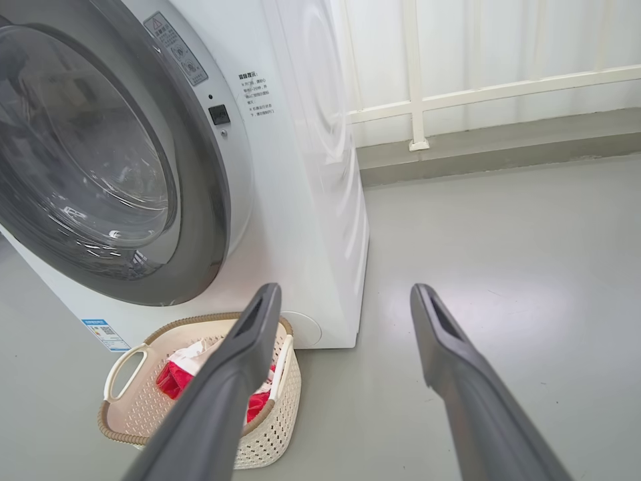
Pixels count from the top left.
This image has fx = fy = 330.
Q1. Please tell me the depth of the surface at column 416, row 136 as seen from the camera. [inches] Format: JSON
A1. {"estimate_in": 47}

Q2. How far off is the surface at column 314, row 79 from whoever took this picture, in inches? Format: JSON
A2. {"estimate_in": 19}

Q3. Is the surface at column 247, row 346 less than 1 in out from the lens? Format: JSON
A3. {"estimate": false}

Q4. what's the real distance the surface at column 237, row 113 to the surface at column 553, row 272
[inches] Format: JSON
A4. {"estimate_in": 27}

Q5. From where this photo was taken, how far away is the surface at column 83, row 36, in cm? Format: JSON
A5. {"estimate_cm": 34}

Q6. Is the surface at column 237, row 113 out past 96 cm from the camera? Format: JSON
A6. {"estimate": false}

